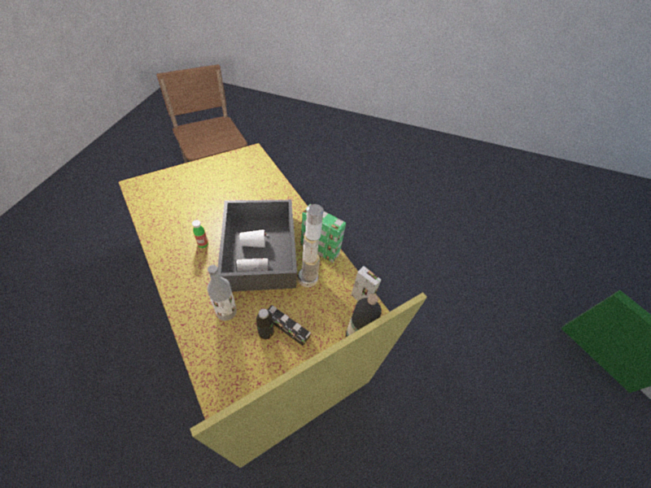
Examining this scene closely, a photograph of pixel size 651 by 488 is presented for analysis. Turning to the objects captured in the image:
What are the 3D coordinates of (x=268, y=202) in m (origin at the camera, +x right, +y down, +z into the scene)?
(-0.256, -0.190, 1.486)

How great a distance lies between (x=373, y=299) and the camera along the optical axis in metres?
1.006

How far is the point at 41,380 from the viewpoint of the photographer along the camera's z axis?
1.742 meters

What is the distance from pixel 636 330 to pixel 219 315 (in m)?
2.215

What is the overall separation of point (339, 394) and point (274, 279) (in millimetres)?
730

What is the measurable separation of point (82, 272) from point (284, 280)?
65.52 inches

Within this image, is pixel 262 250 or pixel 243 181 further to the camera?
pixel 243 181

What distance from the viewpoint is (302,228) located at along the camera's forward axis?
1.406 metres

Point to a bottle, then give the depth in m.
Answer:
[220,294], 1.102 m

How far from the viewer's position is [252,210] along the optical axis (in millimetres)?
1516

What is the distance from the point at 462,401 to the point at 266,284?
1.374 m

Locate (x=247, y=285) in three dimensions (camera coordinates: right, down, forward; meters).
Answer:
(-0.308, 0.163, 1.299)

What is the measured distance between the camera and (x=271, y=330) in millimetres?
1183

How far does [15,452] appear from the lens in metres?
1.546

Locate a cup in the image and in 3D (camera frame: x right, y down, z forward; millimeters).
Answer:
[252, 238], at (-314, -23, 1413)

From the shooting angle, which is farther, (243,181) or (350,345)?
(243,181)

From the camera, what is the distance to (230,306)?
1.190m

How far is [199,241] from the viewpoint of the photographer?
1.408 m

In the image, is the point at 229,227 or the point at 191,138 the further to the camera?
the point at 191,138

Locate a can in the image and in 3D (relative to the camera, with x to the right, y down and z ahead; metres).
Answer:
[310,250], at (-0.054, 0.022, 1.184)
